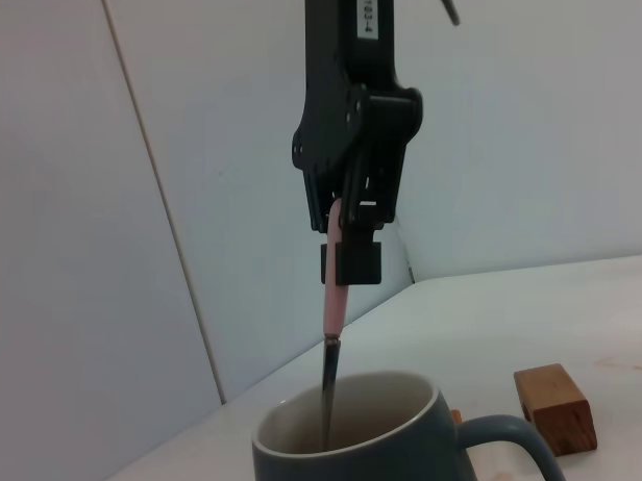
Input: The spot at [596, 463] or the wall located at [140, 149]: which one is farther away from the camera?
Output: the wall located at [140, 149]
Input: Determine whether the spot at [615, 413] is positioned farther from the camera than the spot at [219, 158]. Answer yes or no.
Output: no
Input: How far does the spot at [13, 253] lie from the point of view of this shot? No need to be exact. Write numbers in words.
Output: forty-four centimetres
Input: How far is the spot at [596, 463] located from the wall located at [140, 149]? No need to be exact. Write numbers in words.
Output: forty-one centimetres
